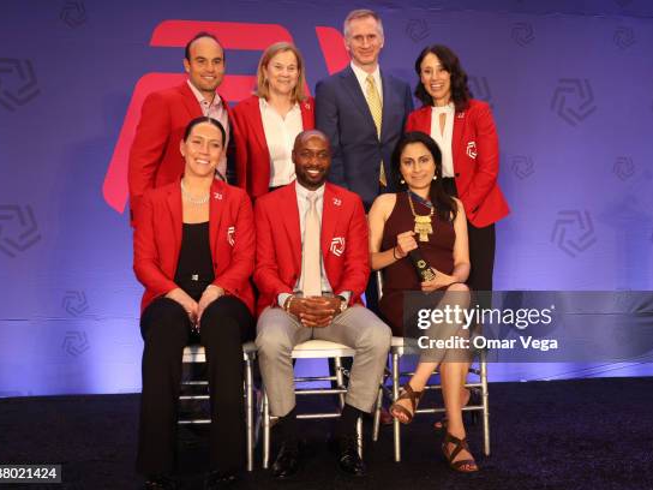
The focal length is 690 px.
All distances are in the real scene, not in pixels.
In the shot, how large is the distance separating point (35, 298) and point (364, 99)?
7.88 ft

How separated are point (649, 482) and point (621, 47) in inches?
129

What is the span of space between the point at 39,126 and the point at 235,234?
83.1 inches

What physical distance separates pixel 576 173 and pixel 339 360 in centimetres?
248

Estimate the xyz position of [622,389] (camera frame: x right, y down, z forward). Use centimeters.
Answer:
(184, 90, 428)

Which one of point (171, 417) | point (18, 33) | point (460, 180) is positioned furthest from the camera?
point (18, 33)

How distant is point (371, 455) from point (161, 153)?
66.3 inches

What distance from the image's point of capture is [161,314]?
2567 mm

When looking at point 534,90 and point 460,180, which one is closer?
point 460,180

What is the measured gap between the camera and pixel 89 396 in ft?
14.0

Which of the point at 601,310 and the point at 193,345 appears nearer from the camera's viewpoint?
the point at 193,345

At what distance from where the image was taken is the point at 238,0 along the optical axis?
4.44 meters

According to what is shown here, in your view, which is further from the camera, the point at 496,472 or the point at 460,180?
the point at 460,180

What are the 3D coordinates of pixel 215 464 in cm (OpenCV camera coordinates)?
(-39, 77, 245)

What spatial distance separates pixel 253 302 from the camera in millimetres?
2968

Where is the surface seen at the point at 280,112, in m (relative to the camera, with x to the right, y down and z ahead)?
(-0.22, -0.64, 3.34)

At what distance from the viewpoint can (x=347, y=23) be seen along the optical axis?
343 cm

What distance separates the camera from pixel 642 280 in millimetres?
4755

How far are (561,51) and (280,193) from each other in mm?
2691

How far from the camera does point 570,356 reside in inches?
187

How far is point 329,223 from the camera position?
297 cm

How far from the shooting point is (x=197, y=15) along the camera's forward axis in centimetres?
440

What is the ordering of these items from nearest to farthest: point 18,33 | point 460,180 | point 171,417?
point 171,417 < point 460,180 < point 18,33
